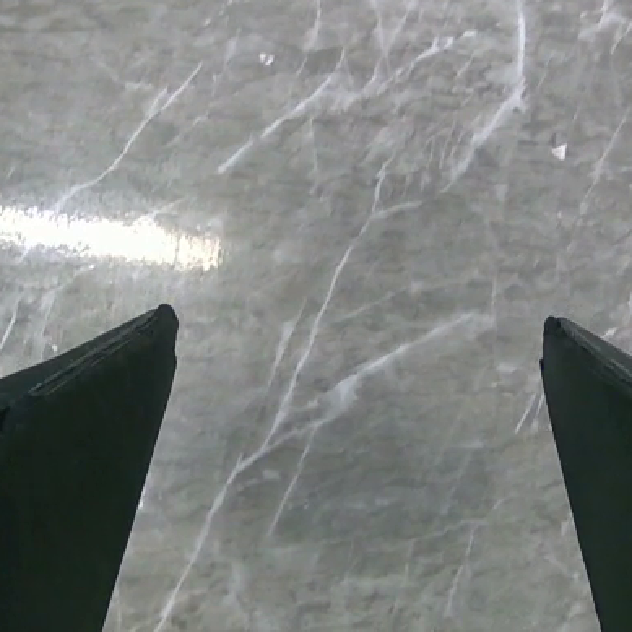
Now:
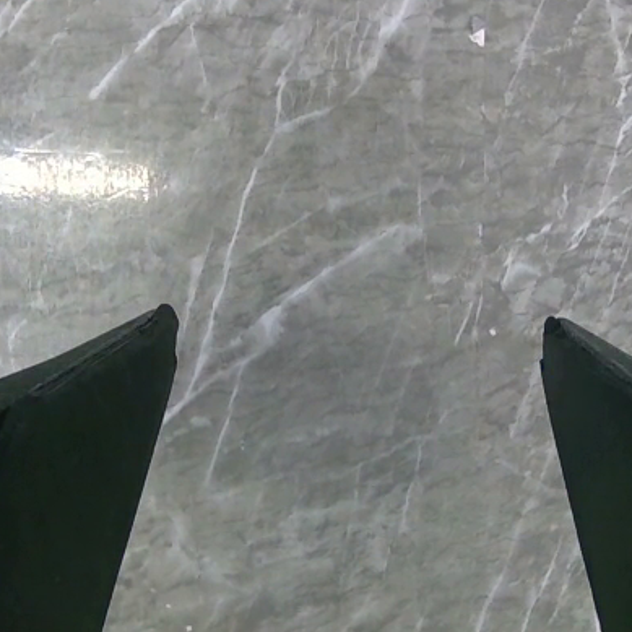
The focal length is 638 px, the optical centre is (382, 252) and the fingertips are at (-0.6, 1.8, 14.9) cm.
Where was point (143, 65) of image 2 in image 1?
[266, 149]
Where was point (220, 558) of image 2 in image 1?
[270, 613]
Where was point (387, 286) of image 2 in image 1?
[456, 369]
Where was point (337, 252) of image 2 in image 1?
[414, 332]
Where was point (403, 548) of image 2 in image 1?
out of view
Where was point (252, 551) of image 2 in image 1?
[301, 612]
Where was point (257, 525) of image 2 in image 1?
[309, 587]
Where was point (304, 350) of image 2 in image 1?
[374, 420]
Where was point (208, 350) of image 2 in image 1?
[287, 408]
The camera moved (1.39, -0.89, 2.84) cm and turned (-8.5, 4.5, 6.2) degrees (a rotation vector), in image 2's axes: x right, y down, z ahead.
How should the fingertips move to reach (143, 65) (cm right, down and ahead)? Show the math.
Match in image 1: (266, 149)
Lens distortion: small
Without the rotation = (266, 149) rotated by (8.5, -4.5, -6.2) degrees = (192, 63)
Disparity in x = 192 - 143 = 49 px
Pixels from centre = 192 - 382 = -190 px
Depth = (focal length * move right - pixels from centre * move ahead) / disparity = (638 * 1.39 - (-190) * 2.84) / 49 = (886.82 - (-539.6)) / 49 = 1426.42 / 49 = 29.1 cm
Right of the camera = (x - centre x) * depth / focal length = (143 - 382) * 29.1 / 638 = -10.9 cm
Down from the camera = (y - centre y) * depth / focal length = (65 - 252) * 29.1 / 638 = -8.5 cm
From the fingertips = (right, down, depth) - fingertips = (-10.9, -8.5, 29.1) - (-0.6, 1.8, 14.9) = (-10.3, -10.3, 14.2) cm
Would the fingertips close on that exact spot? no
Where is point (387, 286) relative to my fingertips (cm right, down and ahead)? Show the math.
Match in image 1: (456, 369)
Lens distortion: small
Without the rotation = (456, 369) rotated by (8.5, -4.5, -6.2) degrees = (412, 267)
Disparity in x = 412 - 387 = 25 px
Pixels from centre = 412 - 382 = 30 px
Depth = (focal length * move right - pixels from centre * move ahead) / disparity = (638 * 1.39 - 30 * 2.84) / 25 = (886.82 - 85.2) / 25 = 801.62 / 25 = 32.1 cm
Right of the camera = (x - centre x) * depth / focal length = (387 - 382) * 32.1 / 638 = 0.3 cm
Down from the camera = (y - centre y) * depth / focal length = (286 - 252) * 32.1 / 638 = 1.7 cm
From the fingertips = (right, down, depth) - fingertips = (0.3, 1.7, 32.1) - (-0.6, 1.8, 14.9) = (0.9, -0.1, 17.2) cm
Would the fingertips close on that exact spot? no
